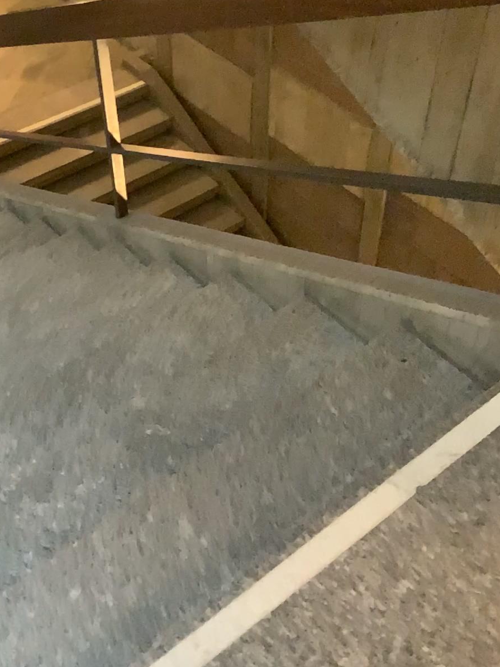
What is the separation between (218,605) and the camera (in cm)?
147

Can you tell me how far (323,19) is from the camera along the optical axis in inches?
75.1

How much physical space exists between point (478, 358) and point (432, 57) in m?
0.66

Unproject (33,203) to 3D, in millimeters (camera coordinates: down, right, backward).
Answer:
(-572, -953, -3892)

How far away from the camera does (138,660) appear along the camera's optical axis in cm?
148

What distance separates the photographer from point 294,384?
2076mm

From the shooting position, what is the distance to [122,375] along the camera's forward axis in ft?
7.65

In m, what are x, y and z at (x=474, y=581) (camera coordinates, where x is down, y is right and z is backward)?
(0.40, 0.36, -1.47)

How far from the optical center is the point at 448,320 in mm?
1961

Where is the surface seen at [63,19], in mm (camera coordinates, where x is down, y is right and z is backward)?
(-960, -571, -2655)

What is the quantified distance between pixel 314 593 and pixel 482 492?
36 cm

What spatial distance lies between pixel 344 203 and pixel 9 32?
1337mm

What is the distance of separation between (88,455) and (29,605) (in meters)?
0.47

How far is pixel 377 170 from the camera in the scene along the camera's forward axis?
2164mm

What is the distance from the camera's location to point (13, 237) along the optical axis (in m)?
3.71

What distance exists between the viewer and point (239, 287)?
261 centimetres

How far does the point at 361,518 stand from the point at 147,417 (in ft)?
2.37

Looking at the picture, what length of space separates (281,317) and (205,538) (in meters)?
0.84
